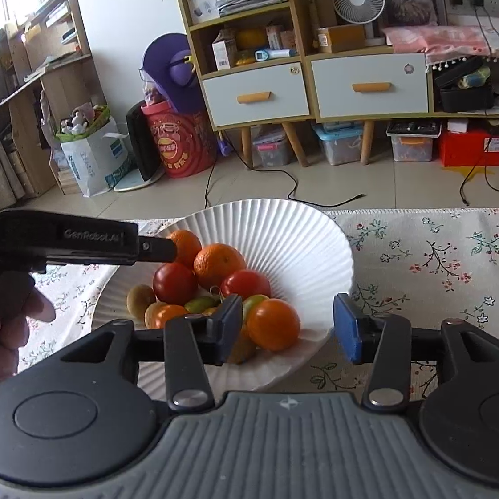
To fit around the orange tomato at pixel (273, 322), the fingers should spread 0.030 m.
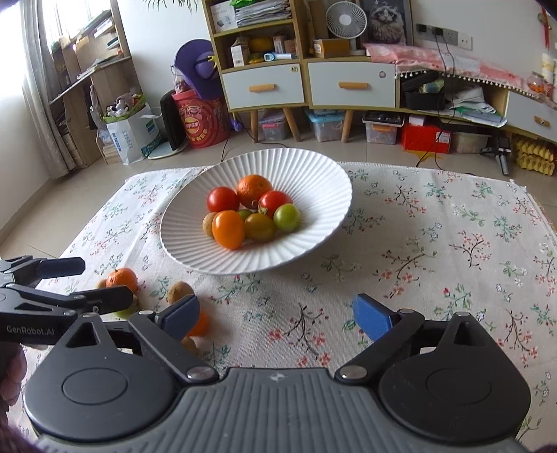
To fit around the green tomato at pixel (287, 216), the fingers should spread 0.026 m.
